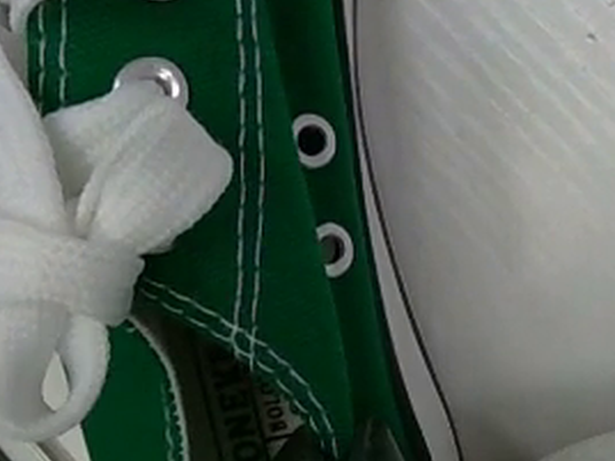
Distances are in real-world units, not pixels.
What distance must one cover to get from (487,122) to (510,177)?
0.44 inches

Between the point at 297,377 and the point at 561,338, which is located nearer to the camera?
the point at 297,377

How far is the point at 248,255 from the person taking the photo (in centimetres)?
13.4

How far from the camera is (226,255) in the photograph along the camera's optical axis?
0.134 m

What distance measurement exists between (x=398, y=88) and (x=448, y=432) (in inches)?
2.71

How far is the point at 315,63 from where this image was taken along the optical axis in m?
0.153

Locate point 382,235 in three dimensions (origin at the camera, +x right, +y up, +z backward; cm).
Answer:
(1.5, -0.1, -17.6)

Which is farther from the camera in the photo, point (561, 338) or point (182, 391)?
point (561, 338)

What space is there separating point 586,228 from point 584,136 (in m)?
0.017

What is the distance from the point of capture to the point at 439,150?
0.176 meters

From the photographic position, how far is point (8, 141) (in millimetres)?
123

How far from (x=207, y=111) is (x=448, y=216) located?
0.200 feet

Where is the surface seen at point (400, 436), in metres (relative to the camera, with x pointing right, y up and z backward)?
(0.016, -0.036, -0.154)

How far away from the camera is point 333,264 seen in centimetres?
15.0

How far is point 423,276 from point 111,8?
7.9 centimetres

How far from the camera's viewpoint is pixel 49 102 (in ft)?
0.426

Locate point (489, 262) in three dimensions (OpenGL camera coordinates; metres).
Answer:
(0.035, -0.006, -0.174)

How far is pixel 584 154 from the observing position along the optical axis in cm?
16.5

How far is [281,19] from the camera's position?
0.152m

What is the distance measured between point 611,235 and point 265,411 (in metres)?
0.072
